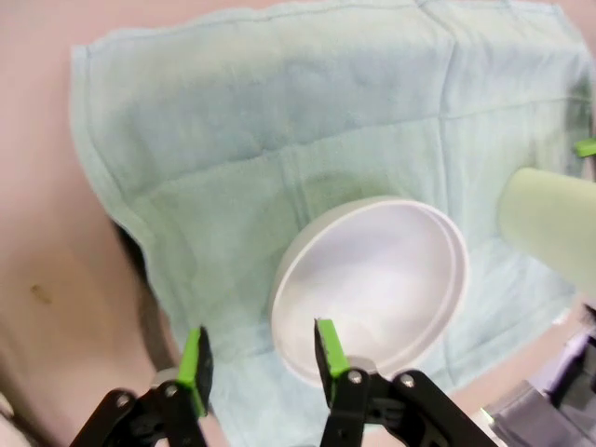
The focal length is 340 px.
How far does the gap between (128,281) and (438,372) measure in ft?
0.874

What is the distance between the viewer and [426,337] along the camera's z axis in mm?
179

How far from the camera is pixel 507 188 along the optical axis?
0.225m

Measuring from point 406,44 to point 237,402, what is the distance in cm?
25.4

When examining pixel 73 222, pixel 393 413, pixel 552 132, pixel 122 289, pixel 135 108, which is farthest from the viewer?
pixel 552 132

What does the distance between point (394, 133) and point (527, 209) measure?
0.117 metres

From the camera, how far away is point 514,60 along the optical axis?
179 millimetres

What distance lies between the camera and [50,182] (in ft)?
0.511

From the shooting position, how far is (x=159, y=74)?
0.453 ft

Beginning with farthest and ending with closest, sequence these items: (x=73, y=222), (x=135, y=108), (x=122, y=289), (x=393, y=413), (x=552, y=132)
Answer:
(x=552, y=132), (x=122, y=289), (x=73, y=222), (x=135, y=108), (x=393, y=413)

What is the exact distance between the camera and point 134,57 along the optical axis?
0.145 meters

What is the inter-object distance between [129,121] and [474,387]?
0.433 meters

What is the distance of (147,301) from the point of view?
0.547 feet

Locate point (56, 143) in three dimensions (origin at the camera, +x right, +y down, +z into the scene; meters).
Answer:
(-0.128, -0.047, 0.150)

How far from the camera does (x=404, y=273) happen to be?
18.3cm

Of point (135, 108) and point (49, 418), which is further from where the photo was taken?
point (49, 418)

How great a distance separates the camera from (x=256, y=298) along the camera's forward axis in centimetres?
20.3

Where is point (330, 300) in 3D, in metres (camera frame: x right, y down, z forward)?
(0.023, 0.040, 0.190)

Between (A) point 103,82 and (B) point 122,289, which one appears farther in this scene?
(B) point 122,289

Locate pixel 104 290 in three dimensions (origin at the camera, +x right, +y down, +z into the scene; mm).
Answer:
(-115, 37, 186)

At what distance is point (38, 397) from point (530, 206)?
0.409 meters

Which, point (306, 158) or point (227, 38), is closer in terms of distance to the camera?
point (227, 38)

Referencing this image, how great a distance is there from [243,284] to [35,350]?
16.8cm
